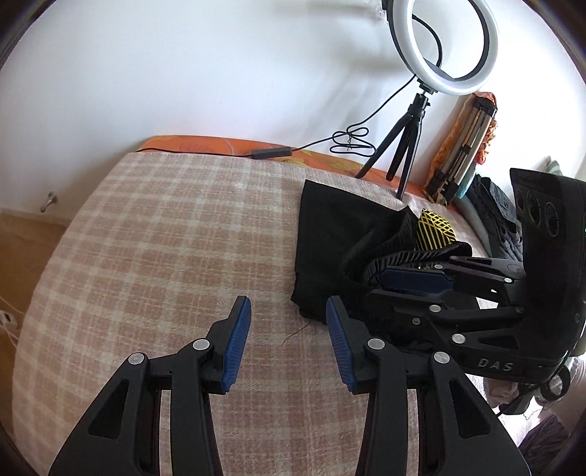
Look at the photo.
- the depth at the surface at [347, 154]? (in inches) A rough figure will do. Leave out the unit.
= 18
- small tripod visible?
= yes
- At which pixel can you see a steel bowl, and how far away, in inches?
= steel bowl not visible
